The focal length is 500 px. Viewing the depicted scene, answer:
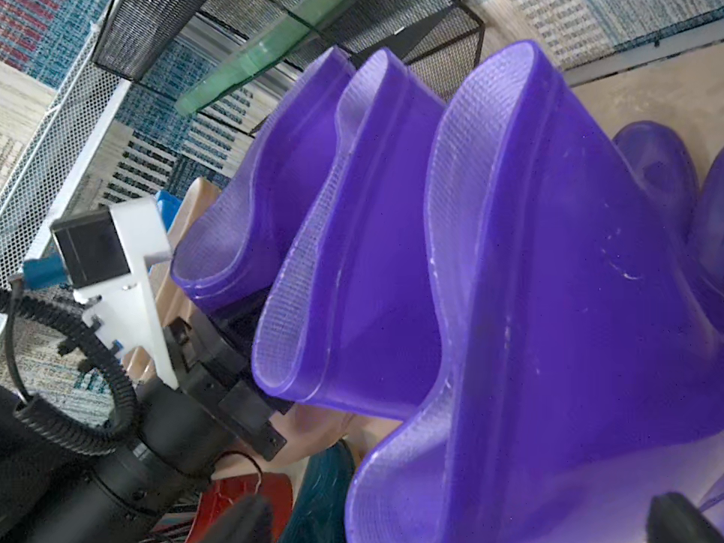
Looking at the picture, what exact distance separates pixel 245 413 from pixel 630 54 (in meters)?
0.476

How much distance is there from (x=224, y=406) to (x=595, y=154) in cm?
22.0

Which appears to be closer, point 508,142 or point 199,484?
point 508,142

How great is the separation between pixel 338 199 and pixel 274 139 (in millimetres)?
87

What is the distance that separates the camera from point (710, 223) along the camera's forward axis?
0.964ft

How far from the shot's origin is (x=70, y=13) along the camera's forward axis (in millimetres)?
728

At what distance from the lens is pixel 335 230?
225 mm

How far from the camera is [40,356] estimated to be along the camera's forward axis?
72.9cm

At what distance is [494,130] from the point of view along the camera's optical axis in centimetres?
15.4

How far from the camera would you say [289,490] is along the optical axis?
2.307 ft

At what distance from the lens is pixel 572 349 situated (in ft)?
0.486

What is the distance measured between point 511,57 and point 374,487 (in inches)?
5.27

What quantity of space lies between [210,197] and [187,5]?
15.3 centimetres

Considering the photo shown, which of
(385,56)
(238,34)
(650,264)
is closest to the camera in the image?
(650,264)

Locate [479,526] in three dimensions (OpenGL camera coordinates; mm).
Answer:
(30, -59, -125)

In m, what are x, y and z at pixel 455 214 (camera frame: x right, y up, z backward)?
(0.031, 0.017, -0.158)

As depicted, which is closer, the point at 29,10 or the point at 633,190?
the point at 633,190

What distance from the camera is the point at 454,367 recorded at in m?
0.134

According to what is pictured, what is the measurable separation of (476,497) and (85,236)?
9.28 inches

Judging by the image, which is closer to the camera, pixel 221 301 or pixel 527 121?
pixel 527 121

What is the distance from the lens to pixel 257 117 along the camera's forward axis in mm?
847

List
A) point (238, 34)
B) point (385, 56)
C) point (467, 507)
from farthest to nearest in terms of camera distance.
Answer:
point (238, 34)
point (385, 56)
point (467, 507)

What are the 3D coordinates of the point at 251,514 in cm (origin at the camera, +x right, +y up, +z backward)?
(-1.8, -3.9, -9.6)
